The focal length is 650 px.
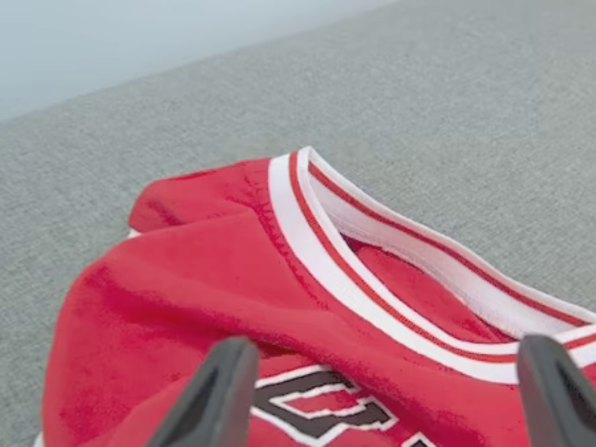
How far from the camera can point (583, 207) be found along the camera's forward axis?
0.33m

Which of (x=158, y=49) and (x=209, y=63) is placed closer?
(x=209, y=63)

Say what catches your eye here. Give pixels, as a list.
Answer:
- banded collar (353,265)

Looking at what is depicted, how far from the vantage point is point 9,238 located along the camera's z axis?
28.1 centimetres

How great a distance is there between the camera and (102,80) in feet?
1.85

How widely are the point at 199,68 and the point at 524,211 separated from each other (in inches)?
8.62

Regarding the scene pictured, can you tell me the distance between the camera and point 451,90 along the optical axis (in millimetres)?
410

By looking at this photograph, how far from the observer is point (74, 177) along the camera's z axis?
31.7 centimetres

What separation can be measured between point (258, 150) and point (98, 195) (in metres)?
0.08

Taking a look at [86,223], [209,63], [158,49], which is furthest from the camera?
[158,49]

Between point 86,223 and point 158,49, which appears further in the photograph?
point 158,49

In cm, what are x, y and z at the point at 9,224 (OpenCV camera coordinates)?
(-12.0, 0.1, 28.8)

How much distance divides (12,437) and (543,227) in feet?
0.78

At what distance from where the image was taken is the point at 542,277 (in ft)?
0.93

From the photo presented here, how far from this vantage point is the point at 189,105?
378mm

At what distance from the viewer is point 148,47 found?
573 millimetres

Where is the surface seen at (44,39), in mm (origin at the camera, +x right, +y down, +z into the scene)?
(-188, -137, 514)

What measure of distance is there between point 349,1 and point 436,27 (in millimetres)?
223
